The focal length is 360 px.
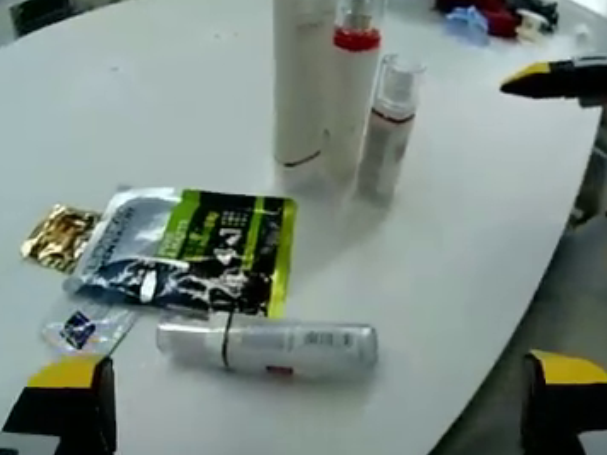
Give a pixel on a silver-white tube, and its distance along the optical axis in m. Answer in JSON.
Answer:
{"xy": [270, 346], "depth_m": 0.186}

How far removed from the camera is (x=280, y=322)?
7.71 inches

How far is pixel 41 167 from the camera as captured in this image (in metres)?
0.31

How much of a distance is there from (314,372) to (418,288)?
102mm

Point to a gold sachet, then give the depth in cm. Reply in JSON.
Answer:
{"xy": [60, 237], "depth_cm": 25.1}

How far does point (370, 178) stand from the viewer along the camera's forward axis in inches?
11.45

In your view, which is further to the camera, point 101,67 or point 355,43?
point 101,67

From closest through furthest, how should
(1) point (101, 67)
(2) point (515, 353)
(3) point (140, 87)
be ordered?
1. (2) point (515, 353)
2. (3) point (140, 87)
3. (1) point (101, 67)

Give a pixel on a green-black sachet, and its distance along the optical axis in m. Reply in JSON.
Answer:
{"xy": [188, 251], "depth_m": 0.251}

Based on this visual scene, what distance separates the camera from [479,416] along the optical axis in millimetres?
187

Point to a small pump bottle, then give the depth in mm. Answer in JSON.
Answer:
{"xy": [387, 128], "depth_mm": 249}

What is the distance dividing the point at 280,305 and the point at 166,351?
3.13 inches

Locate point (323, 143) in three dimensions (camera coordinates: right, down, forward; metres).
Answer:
(0.016, -0.069, 0.292)

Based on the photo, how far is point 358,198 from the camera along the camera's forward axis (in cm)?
30.6

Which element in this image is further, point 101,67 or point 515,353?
point 101,67

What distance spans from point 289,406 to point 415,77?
0.23 meters

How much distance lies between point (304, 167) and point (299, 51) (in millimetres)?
99

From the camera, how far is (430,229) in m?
0.29

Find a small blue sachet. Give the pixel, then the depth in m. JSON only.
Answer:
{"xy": [80, 329], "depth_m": 0.202}

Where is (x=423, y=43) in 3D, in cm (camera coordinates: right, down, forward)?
(24.2, -36.7, 62.8)

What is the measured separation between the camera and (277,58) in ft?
0.70

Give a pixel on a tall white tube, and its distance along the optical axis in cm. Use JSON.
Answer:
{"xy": [302, 60], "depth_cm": 21.9}

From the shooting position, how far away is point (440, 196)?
1.031 feet
